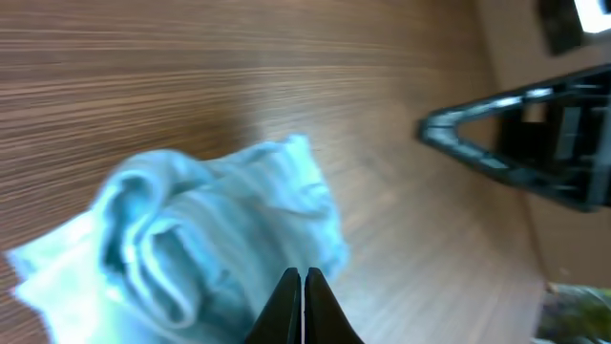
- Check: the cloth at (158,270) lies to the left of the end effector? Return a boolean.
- true
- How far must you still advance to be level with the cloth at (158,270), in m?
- 0.025 m
